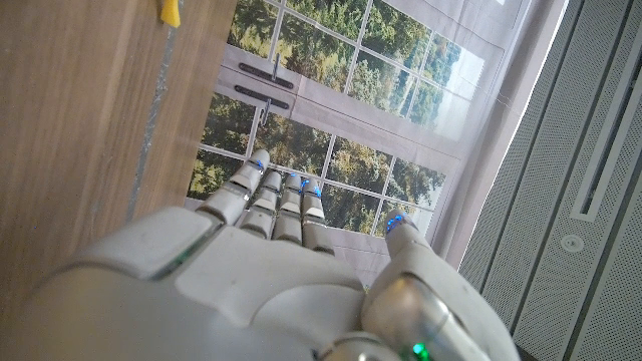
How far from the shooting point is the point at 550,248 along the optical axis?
1075 mm

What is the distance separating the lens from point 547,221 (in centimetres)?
110.6

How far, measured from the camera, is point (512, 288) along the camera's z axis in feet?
3.85

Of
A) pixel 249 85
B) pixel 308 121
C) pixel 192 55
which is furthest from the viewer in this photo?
pixel 308 121

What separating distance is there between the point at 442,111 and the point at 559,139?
942 millimetres

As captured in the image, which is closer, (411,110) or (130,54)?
(130,54)

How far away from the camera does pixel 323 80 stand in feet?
1.83

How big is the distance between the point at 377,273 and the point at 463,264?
1012mm

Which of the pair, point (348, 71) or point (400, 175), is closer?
point (348, 71)

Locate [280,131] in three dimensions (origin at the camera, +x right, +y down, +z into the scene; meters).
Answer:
(-0.109, -0.128, 0.550)

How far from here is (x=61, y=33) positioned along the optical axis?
127 mm

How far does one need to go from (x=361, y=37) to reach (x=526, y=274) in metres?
1.32

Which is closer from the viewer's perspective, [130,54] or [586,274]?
[130,54]

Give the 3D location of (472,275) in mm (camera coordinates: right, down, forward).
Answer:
(897, 486, 1360)

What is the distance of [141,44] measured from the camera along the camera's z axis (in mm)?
200

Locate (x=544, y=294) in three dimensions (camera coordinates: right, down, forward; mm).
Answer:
(1029, 459, 1055)

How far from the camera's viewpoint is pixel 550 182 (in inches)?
44.34

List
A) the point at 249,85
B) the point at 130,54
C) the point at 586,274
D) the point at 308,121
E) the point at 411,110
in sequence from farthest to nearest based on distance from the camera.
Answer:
1. the point at 586,274
2. the point at 411,110
3. the point at 308,121
4. the point at 249,85
5. the point at 130,54

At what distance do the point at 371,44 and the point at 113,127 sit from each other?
567 millimetres

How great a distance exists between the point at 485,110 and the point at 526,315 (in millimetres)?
1012

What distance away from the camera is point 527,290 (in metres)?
1.11

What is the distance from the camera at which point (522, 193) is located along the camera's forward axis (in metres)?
1.22

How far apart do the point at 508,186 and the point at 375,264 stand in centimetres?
108.6
